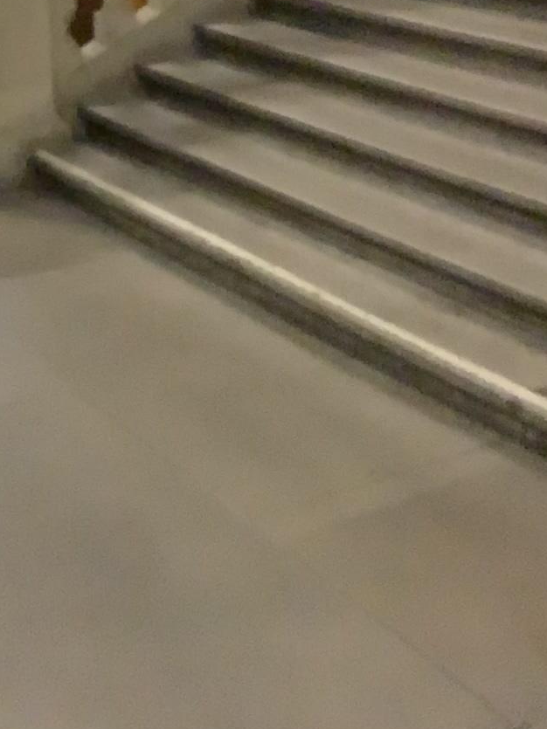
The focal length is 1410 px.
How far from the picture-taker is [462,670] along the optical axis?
280 centimetres

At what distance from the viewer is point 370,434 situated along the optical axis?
12.3 ft

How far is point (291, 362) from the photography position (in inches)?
165

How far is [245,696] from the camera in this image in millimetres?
2715

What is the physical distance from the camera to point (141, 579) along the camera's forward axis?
3.09 meters

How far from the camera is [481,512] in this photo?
3384mm

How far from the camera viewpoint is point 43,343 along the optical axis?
14.1 ft

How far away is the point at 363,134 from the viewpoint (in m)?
4.93

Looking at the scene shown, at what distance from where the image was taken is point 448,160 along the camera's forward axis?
4667 millimetres
